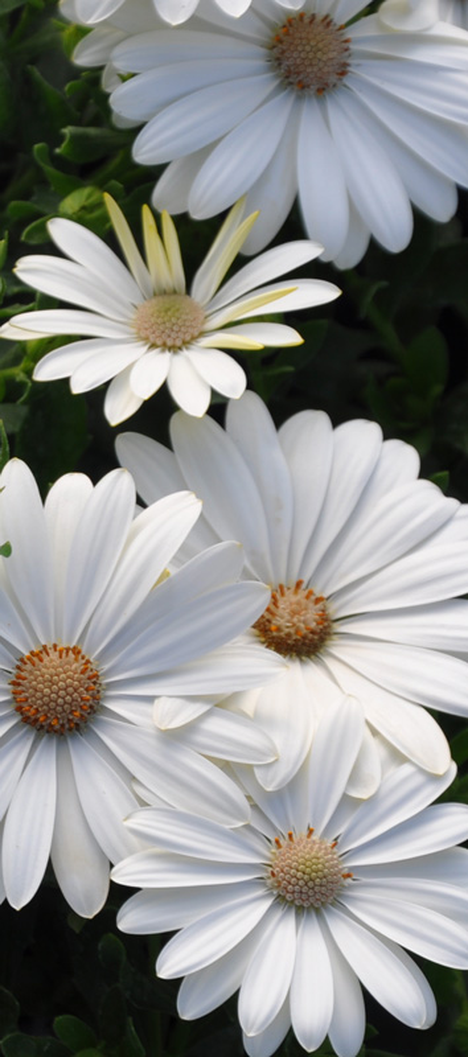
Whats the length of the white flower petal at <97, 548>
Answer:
2.5cm.
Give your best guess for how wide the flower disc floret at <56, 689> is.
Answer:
1.3cm.
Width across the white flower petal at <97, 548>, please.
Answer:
0.7cm.
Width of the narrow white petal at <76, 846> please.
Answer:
0.6cm.
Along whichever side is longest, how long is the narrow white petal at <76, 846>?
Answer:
2.4cm.
